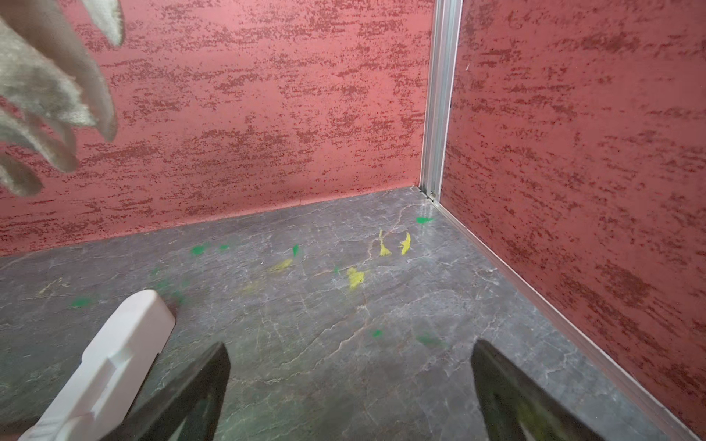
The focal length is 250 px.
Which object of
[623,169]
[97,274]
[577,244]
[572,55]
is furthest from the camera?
[97,274]

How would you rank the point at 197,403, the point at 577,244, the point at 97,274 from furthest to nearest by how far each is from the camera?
1. the point at 97,274
2. the point at 577,244
3. the point at 197,403

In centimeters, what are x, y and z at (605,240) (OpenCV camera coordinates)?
(25.6, 2.3, 24.6)

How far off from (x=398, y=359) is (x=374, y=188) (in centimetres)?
35.0

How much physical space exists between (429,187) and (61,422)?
55.0cm

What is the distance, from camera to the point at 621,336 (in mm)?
249

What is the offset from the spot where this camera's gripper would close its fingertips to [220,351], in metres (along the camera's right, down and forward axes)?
(-0.048, -0.004, -0.005)

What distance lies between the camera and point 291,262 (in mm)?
355

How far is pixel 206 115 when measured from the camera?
39.7 centimetres

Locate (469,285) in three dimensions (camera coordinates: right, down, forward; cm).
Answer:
(14.2, 7.6, 29.0)

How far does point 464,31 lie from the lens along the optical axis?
374 millimetres

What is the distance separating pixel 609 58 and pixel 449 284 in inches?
9.60

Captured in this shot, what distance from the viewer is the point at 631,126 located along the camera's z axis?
0.210m

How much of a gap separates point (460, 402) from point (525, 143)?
11.23 inches

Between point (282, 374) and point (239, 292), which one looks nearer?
point (282, 374)

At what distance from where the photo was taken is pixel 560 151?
0.891 feet

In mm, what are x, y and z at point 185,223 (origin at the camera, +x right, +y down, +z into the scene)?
(-311, 13, 470)

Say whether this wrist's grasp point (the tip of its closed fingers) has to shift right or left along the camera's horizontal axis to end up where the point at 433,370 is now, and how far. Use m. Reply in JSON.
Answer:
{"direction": "right", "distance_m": 0.073}

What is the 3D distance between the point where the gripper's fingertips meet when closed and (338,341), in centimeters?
16.8

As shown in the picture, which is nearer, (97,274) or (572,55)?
(572,55)

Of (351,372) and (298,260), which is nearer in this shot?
(351,372)

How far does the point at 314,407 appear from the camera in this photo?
0.203 metres

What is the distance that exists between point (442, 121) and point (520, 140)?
0.171 m

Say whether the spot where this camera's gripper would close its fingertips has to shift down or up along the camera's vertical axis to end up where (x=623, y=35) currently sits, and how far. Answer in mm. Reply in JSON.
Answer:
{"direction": "up", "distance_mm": 189}

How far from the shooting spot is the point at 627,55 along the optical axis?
0.204m

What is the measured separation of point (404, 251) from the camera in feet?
1.150

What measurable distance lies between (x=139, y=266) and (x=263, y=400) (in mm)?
314
